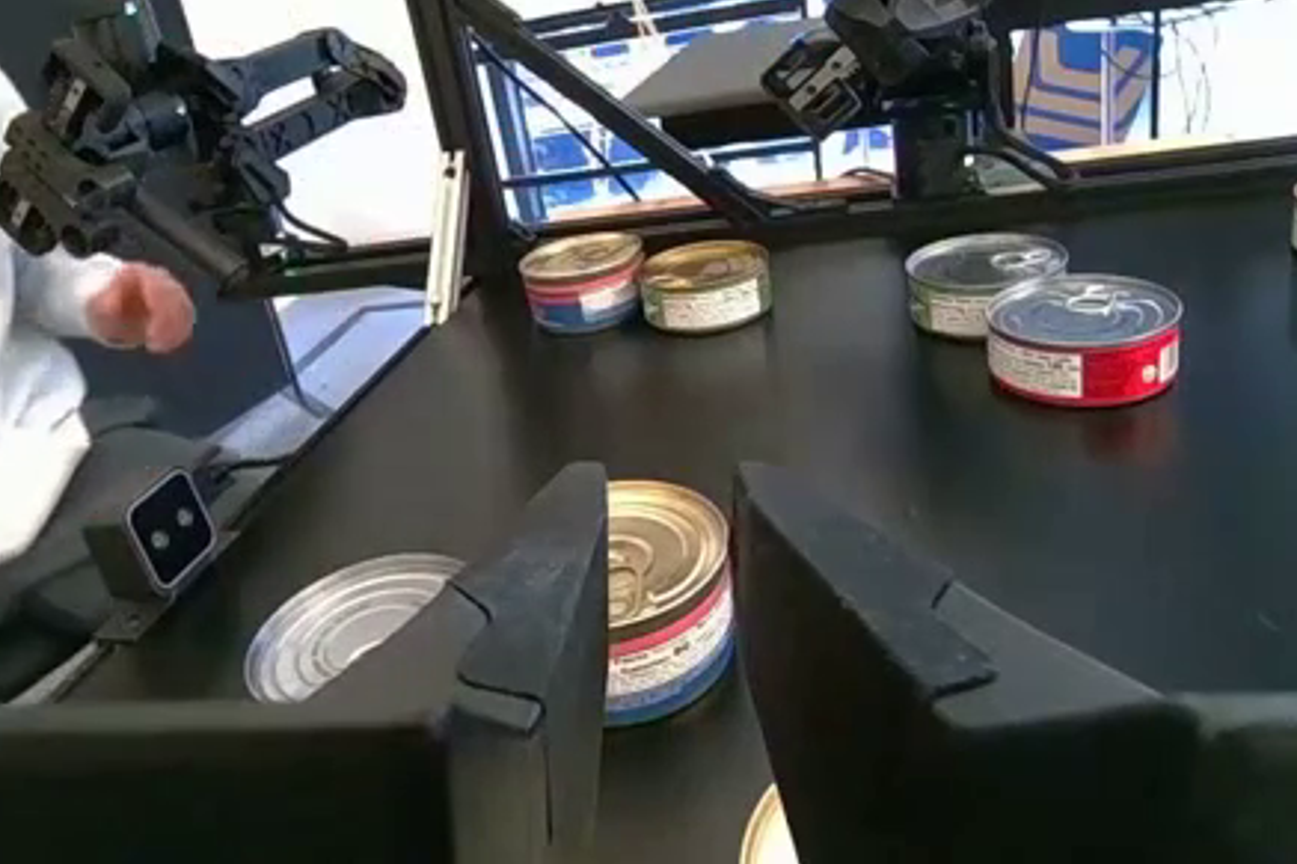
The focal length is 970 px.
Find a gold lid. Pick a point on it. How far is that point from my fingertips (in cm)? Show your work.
Where the fingertips would meet: pixel (679, 503), depth ≈ 10.9 cm
Gold lid: pixel (701, 265), depth ≈ 61.4 cm
Ahead = object depth - fingertip depth = 61.4 - 10.9 = 50.5 cm
Right of the fingertips ≈ 6.3 cm
Down from the fingertips ≈ -6.5 cm
Total distance = √(ahead² + right² + down²) = √(50.5² + 6.3² + (-6.5)²) = 51.3 cm
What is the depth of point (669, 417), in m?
0.502
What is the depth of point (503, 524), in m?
0.440
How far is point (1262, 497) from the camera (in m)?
0.356
